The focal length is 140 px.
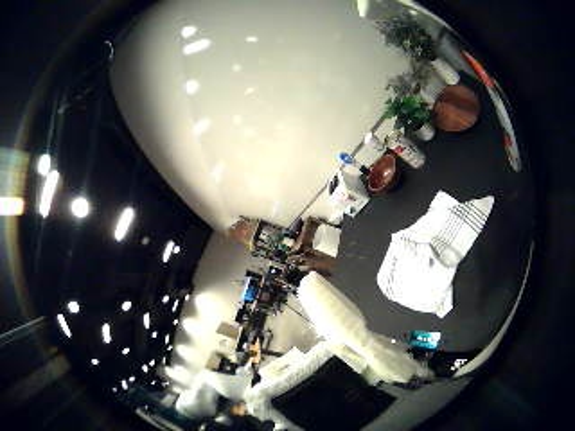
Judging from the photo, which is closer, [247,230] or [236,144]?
[236,144]

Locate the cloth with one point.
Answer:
(437, 248)

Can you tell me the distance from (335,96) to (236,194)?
1.759 m

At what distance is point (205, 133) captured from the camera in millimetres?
1037

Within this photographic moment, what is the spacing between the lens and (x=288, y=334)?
2415 mm

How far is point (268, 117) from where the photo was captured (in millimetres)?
792

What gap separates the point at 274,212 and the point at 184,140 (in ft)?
5.465

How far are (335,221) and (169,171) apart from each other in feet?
10.957

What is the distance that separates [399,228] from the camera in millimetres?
428

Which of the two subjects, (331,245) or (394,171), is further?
(331,245)

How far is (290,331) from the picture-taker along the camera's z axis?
2.439 metres

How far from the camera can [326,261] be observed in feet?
5.146

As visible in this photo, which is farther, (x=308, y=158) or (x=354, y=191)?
(x=308, y=158)

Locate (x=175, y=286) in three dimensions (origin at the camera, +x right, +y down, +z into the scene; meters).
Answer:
(-4.336, 2.848, 3.861)

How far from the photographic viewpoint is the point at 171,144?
59.58 inches

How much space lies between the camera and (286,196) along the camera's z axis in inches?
62.07

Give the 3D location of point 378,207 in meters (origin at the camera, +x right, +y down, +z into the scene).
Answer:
(0.459, -0.029, 0.606)

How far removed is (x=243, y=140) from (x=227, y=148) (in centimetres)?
23.1
